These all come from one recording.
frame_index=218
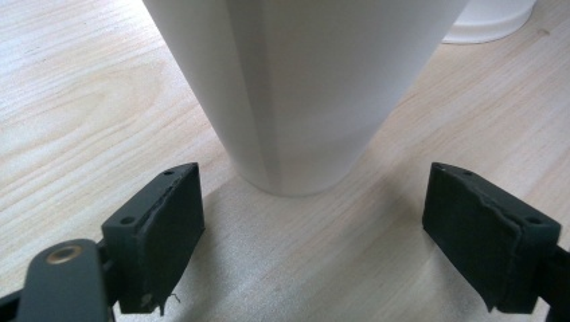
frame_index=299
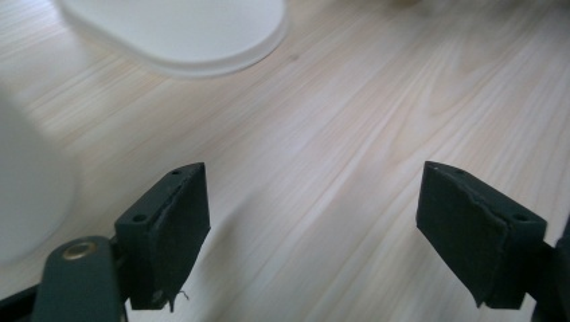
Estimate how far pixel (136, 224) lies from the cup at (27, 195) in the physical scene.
approximately 2.8 in

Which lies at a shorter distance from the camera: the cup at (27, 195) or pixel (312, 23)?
the cup at (27, 195)

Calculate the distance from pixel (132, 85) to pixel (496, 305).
approximately 6.9 in

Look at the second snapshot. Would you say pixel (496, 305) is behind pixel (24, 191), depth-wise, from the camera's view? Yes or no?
no

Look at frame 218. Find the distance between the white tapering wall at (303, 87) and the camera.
approximately 2.1 in

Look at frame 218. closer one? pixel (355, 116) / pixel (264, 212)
pixel (355, 116)

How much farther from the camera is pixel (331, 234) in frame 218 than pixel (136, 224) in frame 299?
1.6 in

